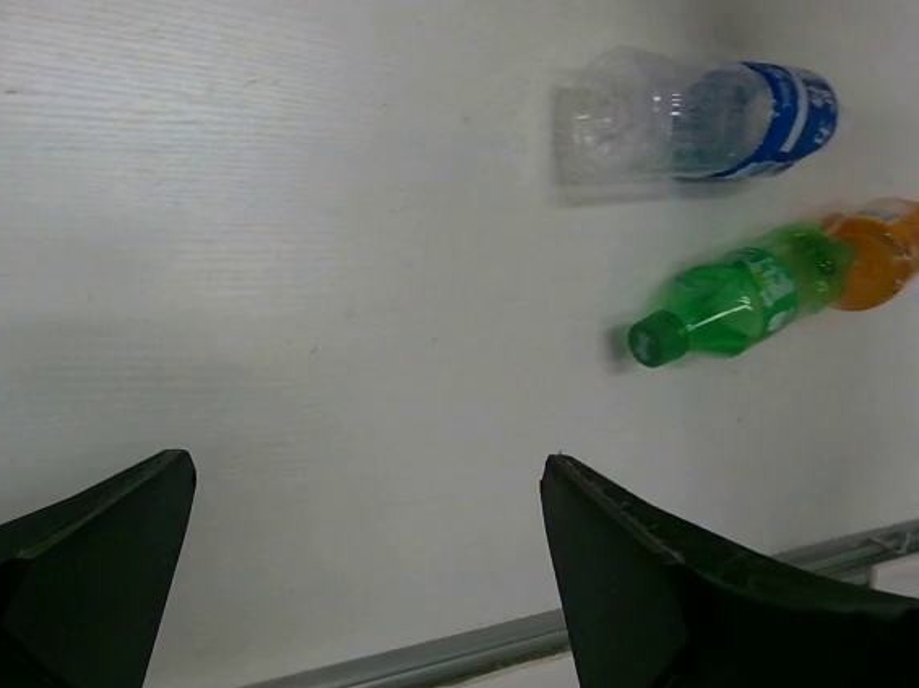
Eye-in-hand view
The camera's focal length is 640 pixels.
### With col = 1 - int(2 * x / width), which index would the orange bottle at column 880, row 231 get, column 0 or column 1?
column 0

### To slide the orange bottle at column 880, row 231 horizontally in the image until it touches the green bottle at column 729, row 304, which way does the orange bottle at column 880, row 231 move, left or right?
left

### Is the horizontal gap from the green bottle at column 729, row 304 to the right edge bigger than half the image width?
no

